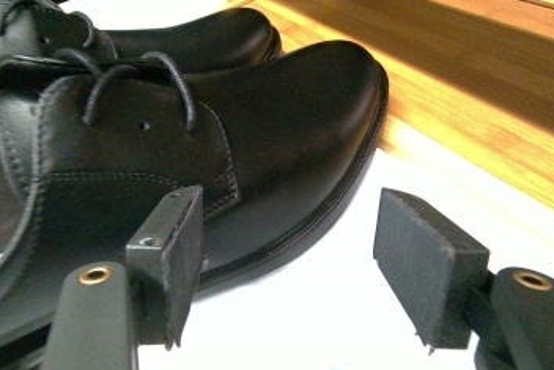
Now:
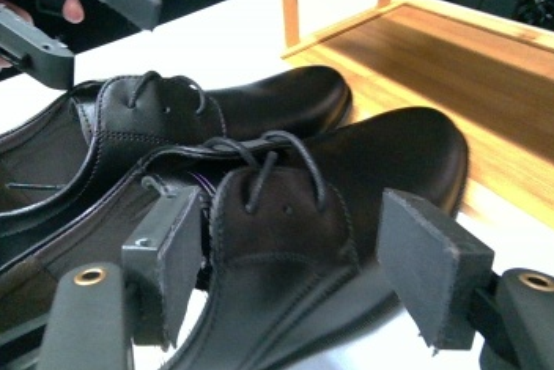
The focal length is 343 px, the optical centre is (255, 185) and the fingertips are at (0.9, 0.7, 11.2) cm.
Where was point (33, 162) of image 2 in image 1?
out of view
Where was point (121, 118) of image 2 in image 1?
out of view
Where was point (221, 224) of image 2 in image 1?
[44, 131]
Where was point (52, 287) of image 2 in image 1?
out of view
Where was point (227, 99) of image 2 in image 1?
[125, 37]
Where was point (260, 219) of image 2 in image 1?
[104, 133]
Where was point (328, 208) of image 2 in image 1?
[201, 130]
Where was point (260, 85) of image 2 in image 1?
[173, 27]
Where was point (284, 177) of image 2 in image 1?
[139, 91]
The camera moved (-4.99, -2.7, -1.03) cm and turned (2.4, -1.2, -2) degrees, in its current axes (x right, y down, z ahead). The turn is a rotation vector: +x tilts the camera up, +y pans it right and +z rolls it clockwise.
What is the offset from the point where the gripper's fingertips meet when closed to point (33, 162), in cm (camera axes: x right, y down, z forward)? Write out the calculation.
Same point in image 1: out of view, so can't triangulate
Depth by eye ≈ 18.5 cm
Right of the camera = (x - centre x) · depth / focal length = (33 - 255) · 18.5 / 343 = -12.0 cm
Down from the camera = (y - centre y) · depth / focal length = (162 - 185) · 18.5 / 343 = -1.2 cm
Offset = (right, down, depth) - fingertips = (-12.0, -1.2, 18.5) - (0.9, 0.7, 11.2) = (-12.9, -1.9, 7.3) cm
Is that point where the fingertips would close? no
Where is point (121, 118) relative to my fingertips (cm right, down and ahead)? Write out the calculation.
Same point in image 1: out of view, so can't triangulate
Depth by eye ≈ 16.6 cm
Right of the camera = (x - centre x) · depth / focal length = (121 - 255) · 16.6 / 343 = -6.5 cm
Down from the camera = (y - centre y) · depth / focal length = (118 - 185) · 16.6 / 343 = -3.2 cm
Offset = (right, down, depth) - fingertips = (-6.5, -3.2, 16.6) - (0.9, 0.7, 11.2) = (-7.4, -3.9, 5.4) cm
Is that point where the fingertips would close? no
